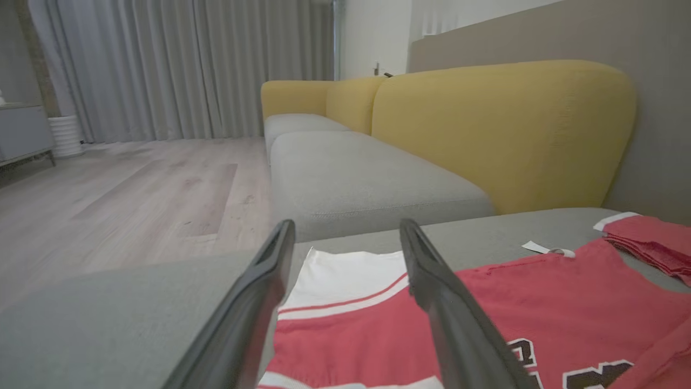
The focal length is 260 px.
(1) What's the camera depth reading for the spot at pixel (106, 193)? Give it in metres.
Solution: It's roughly 1.52 metres from the lens.
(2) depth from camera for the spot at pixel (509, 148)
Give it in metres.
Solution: Approximately 0.71 metres.
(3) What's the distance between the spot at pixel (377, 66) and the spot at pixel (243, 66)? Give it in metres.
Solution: It comes to 1.82 metres.
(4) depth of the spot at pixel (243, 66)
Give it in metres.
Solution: Maybe 3.10 metres.
